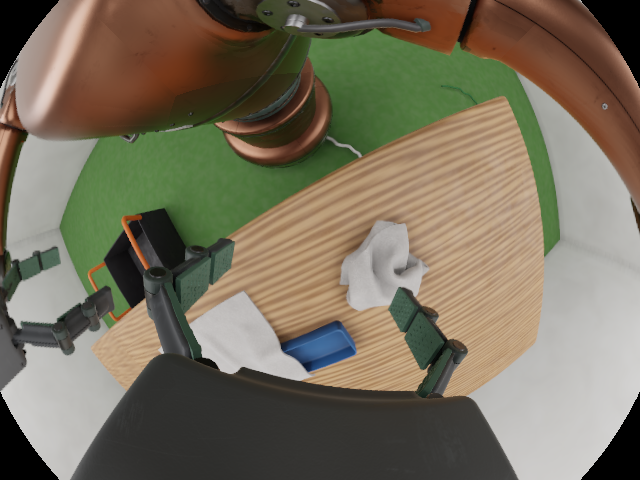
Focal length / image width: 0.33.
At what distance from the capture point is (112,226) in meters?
1.100

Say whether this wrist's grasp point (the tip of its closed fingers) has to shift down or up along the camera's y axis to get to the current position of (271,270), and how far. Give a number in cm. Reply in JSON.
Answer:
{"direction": "down", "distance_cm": 2.3}

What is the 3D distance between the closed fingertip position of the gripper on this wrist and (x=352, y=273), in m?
0.173

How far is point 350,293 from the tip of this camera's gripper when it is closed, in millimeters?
189

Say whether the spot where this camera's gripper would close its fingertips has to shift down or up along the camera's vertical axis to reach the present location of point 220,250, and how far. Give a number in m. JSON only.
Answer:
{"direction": "up", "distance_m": 0.024}

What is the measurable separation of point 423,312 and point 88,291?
2.872m

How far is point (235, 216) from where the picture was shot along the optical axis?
3.576ft

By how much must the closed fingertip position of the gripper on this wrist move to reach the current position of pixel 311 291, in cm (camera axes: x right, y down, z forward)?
(-1.2, 6.3, 21.3)

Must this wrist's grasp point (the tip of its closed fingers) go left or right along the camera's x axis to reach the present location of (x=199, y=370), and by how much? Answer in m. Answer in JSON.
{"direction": "left", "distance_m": 0.022}

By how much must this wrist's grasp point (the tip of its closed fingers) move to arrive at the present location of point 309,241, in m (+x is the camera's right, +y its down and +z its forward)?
(-0.014, -0.029, 0.190)

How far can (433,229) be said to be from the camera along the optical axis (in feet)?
1.151

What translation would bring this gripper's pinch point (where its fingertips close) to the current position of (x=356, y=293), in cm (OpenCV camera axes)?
(6.2, 5.5, 16.6)

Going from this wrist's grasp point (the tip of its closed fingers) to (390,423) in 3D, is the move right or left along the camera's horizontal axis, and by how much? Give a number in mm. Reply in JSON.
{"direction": "right", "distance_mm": 19}

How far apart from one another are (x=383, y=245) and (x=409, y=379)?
0.412 metres

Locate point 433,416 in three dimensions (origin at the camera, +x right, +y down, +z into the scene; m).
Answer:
(0.028, 0.044, 0.035)

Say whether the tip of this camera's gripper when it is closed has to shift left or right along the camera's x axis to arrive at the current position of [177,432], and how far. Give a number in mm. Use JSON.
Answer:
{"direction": "left", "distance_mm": 20}

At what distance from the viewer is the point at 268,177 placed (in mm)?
1039

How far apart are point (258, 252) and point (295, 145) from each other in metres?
0.611

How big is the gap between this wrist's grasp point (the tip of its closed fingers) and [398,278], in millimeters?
181

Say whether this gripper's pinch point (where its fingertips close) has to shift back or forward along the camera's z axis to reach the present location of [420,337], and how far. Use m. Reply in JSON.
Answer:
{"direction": "back", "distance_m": 0.049}
